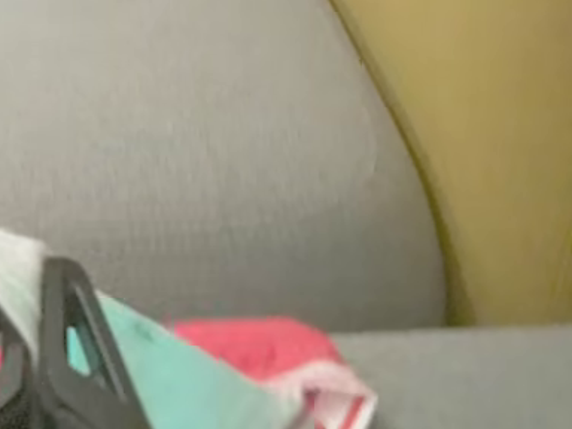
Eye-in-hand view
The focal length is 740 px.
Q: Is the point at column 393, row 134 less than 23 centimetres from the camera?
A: no
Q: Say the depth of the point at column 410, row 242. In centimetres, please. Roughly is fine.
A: 46 centimetres
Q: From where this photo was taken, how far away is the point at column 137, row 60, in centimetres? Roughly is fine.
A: 53 centimetres
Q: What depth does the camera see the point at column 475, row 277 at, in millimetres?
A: 468 millimetres
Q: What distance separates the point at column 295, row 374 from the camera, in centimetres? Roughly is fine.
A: 27 centimetres
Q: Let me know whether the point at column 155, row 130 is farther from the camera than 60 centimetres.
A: no
